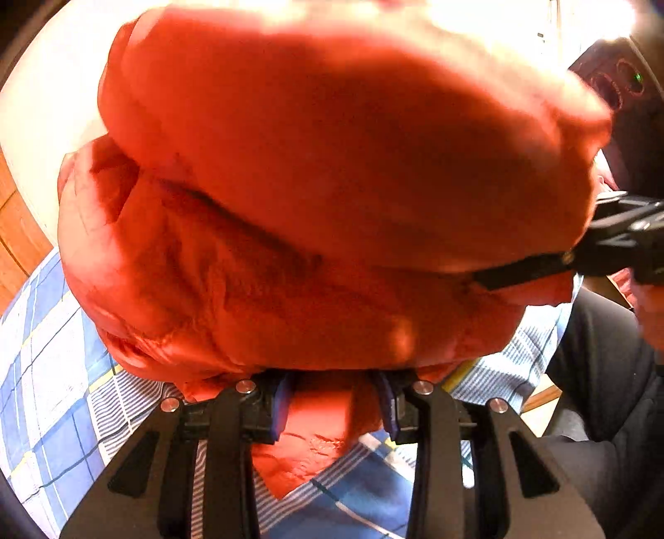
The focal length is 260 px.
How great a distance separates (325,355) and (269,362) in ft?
0.06

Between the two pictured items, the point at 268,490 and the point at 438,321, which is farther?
the point at 268,490

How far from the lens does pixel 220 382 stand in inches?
3.88

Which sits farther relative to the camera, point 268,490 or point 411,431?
point 268,490

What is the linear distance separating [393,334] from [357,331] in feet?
0.04

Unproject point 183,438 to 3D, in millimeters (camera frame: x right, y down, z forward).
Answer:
(-45, 49, 58)

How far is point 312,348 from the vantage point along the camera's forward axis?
0.247 ft

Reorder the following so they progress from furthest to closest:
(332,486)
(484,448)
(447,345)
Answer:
(332,486), (447,345), (484,448)

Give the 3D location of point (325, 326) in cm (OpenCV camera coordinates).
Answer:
(-0.1, 1.4, 7.3)

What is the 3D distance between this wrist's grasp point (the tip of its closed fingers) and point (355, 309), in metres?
0.06

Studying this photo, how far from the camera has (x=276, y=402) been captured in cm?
7.5

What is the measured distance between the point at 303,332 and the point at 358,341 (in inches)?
0.66

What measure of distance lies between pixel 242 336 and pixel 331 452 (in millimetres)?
61

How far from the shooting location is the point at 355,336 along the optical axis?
7.5 centimetres

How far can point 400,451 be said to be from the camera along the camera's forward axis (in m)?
0.11

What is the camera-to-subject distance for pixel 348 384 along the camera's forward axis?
0.10 meters

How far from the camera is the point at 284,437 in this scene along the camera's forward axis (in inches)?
3.43

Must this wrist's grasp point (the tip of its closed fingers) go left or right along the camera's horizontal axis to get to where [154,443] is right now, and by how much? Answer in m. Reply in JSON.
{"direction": "left", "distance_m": 0.053}

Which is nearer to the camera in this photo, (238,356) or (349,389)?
(238,356)

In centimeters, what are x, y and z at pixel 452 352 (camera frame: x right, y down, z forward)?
(4.2, 2.6, 7.9)

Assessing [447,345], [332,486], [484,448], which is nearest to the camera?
[484,448]

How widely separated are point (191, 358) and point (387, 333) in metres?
0.07

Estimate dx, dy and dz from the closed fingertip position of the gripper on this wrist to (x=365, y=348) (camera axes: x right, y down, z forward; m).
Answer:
(0.011, -0.014, -0.054)

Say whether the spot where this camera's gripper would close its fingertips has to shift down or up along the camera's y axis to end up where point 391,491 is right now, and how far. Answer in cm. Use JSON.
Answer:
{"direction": "down", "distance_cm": 7.8}

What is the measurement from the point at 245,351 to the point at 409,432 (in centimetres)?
5.6

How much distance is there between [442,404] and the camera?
6.7 centimetres

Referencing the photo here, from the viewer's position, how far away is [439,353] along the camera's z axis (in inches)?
3.11
